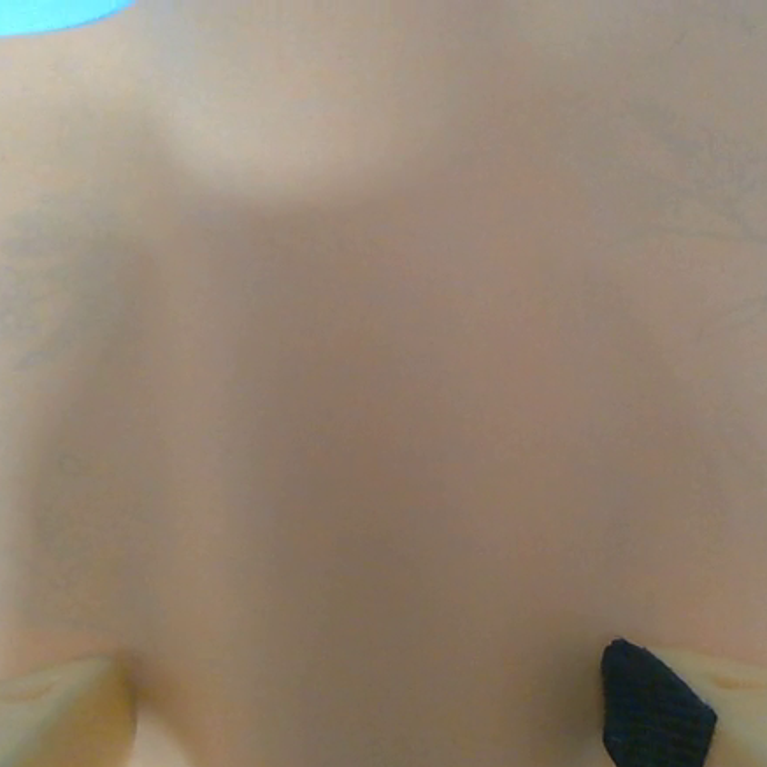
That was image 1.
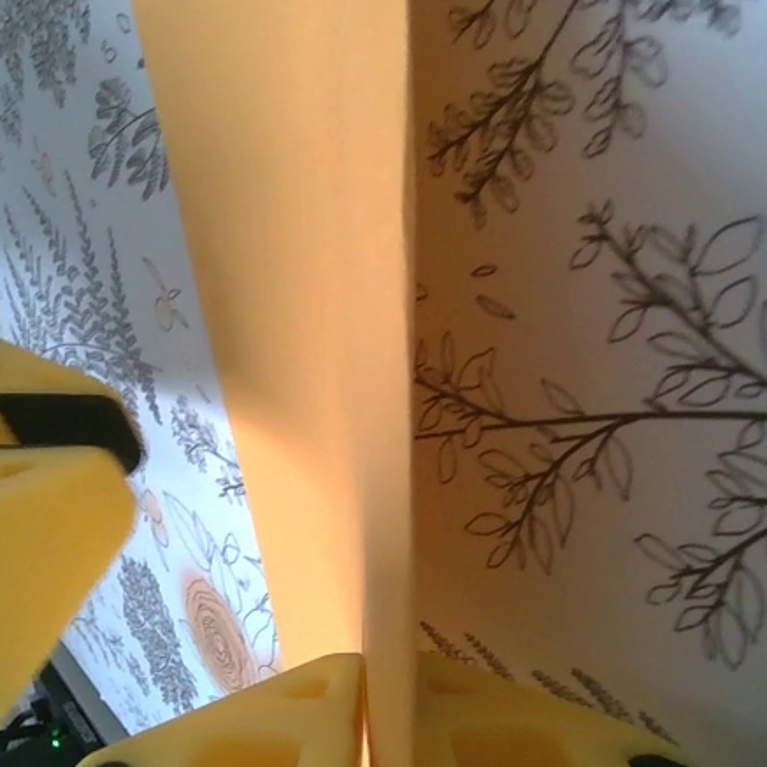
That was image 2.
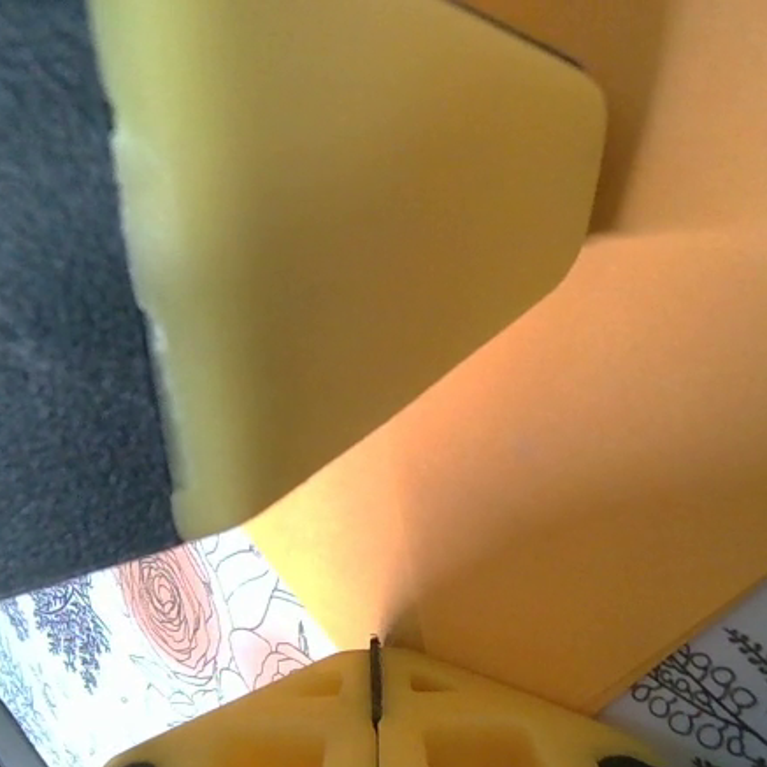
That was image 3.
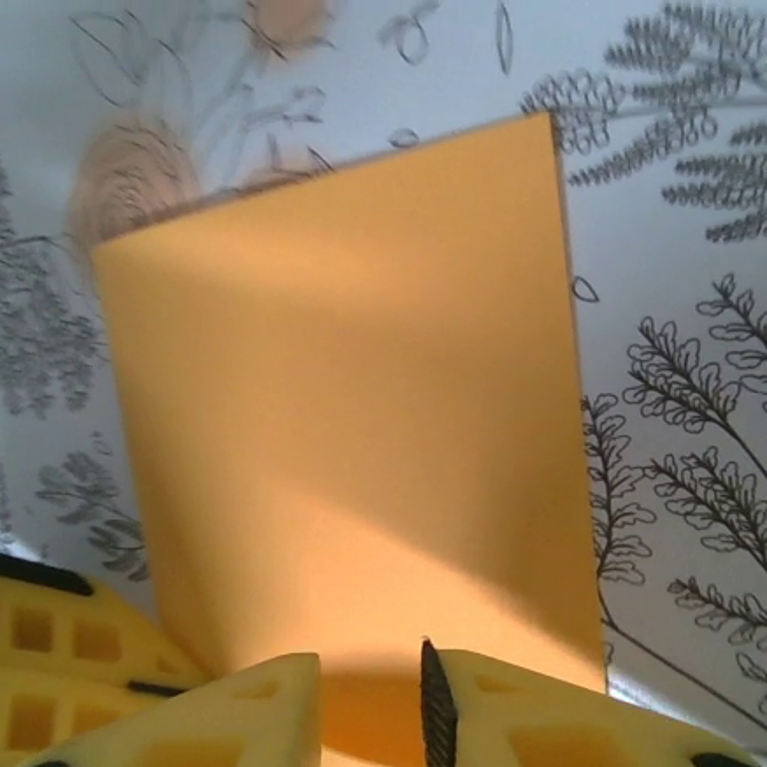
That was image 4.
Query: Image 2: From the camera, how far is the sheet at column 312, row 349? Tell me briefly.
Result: Depth: 11.2 cm.
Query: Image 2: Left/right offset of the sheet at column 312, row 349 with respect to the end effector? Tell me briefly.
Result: Approximately 1.0 cm left.
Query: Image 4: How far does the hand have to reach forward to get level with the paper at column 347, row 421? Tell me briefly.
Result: I'd say 3.6 cm.
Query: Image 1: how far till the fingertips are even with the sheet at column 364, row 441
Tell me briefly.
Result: Approximately 1.0 cm.
